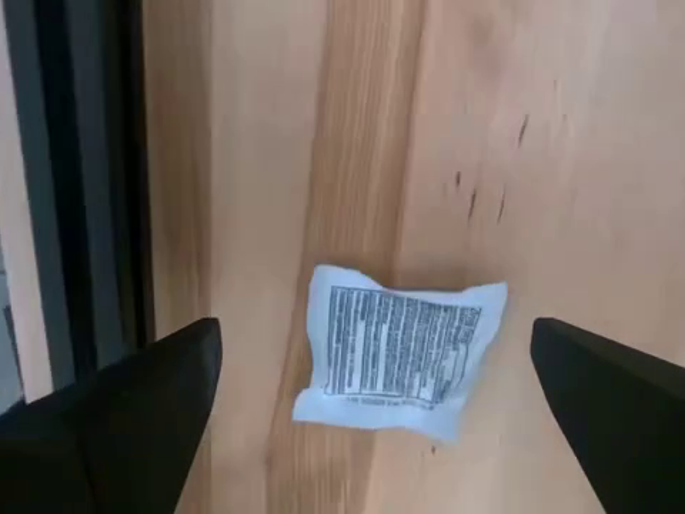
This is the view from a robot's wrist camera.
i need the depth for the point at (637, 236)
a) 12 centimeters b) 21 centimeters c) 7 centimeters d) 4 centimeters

a

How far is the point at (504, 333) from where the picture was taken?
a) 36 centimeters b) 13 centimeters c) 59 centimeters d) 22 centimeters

b

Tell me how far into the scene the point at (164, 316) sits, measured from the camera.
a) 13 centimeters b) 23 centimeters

a

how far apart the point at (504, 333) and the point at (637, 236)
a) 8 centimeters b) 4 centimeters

b

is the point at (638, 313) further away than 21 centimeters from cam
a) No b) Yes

a

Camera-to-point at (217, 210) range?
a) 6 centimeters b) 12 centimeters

b

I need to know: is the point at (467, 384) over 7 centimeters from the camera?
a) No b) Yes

b

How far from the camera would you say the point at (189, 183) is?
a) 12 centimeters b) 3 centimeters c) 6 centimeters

a

